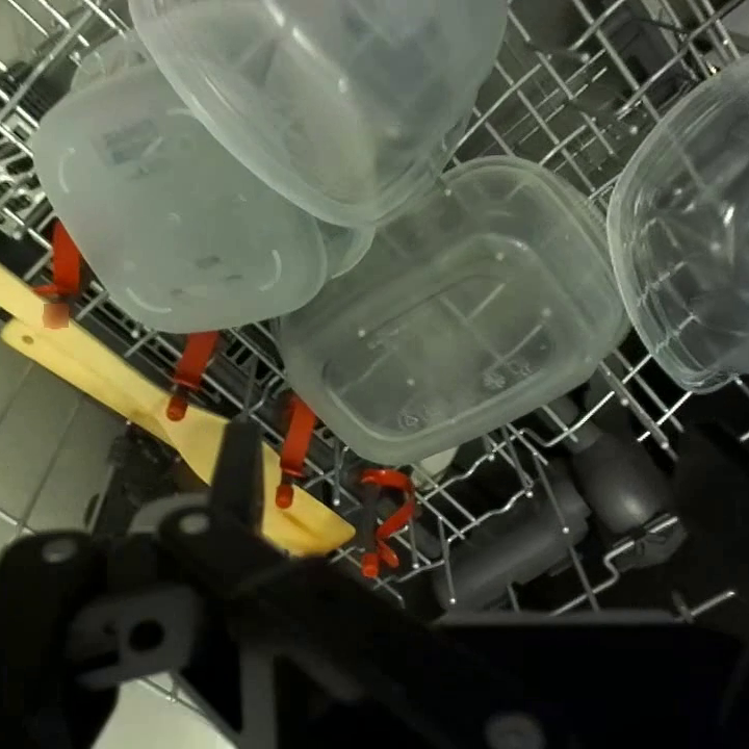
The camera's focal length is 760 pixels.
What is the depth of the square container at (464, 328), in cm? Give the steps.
Physical span: about 20.2 cm
Edge pixels: (336, 434), (596, 207)
Span in the image = sqrt((596 - 336)^2 + (434 - 207)^2) = 345 px
Distance = focal length * physical span / span in the image = 760 * 20.2 / 345 = 44.5 cm
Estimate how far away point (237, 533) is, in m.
0.11
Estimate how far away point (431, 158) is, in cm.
36.5
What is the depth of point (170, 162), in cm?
36.3
